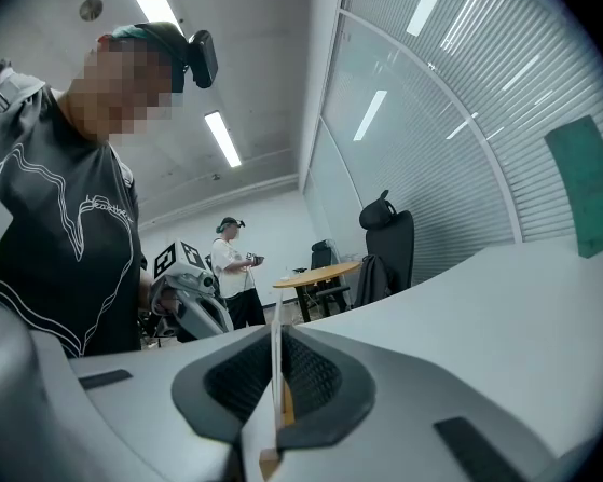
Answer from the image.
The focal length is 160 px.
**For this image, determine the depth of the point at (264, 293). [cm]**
Depth: 354.5 centimeters.

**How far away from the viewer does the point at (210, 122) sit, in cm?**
It's roughly 161.8 centimeters from the lens.

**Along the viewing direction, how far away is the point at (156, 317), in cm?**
18.5 centimeters or so.

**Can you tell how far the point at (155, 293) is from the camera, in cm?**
The point at (155, 293) sits about 17.8 centimeters away.

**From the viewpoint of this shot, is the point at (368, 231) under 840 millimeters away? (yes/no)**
No.

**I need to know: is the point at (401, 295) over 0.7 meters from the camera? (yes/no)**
No.

